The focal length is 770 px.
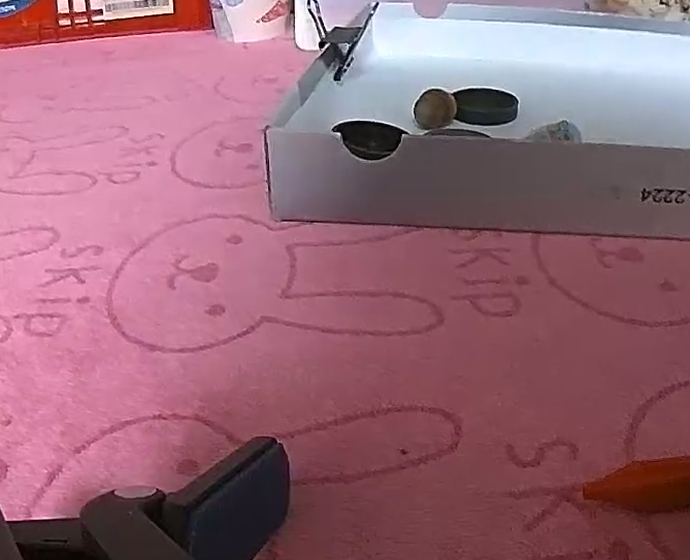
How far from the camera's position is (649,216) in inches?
9.76

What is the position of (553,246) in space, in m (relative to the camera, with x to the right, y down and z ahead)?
(0.069, -0.011, 0.251)

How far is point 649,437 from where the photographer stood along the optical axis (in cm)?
17.4

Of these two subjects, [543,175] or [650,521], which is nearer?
[650,521]

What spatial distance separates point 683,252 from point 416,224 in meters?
0.093

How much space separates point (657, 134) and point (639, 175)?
0.109m

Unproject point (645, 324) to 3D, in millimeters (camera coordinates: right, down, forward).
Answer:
(87, 13, 212)

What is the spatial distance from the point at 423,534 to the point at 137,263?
146 mm

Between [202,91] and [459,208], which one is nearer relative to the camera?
[459,208]

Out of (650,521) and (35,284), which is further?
(35,284)

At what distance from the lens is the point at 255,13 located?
1.689 ft

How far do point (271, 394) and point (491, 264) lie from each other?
0.088 metres

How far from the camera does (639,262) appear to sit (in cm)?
24.1

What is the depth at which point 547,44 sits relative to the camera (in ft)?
1.429

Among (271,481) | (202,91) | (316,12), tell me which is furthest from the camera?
(316,12)

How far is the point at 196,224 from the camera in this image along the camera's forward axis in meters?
0.280

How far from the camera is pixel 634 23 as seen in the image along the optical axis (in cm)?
42.2

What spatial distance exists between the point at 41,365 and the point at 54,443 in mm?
35

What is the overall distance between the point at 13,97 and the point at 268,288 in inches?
11.76

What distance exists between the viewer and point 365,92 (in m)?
0.377

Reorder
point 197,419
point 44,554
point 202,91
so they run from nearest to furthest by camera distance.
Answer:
point 44,554 → point 197,419 → point 202,91

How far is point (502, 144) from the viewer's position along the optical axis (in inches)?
9.66

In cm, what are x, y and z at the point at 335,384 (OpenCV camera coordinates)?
(-0.3, 2.7, 20.0)
